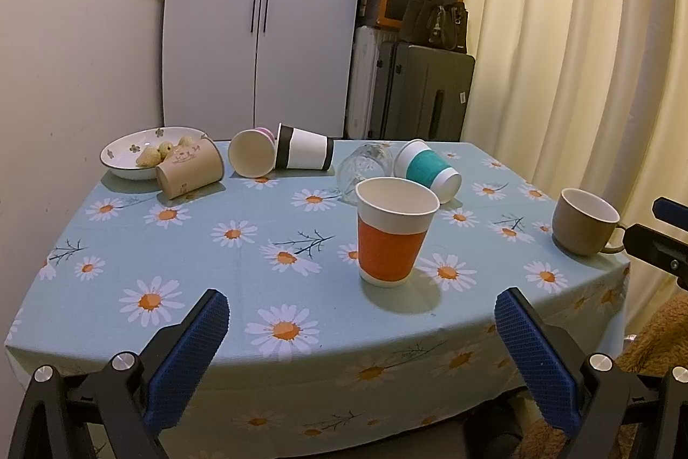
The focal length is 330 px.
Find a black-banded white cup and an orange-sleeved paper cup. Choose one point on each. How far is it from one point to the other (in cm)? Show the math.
Black-banded white cup: at (305, 155), depth ≈ 51.8 cm
Orange-sleeved paper cup: at (394, 233), depth ≈ 28.6 cm
Offset across the image ≈ 15.5 cm
Depth offset = 51.8 − 28.6 = 23.2 cm
Straight-line distance = √(offset across the image² + depth offset²) = √(15.5² + 23.2²) = 27.9 cm
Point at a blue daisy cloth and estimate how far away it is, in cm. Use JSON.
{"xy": [233, 271], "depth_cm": 31.4}
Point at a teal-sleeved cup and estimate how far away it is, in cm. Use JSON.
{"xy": [428, 169], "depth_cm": 48.5}
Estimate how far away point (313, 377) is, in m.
0.253
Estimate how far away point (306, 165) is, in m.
0.529
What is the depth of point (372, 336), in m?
0.266
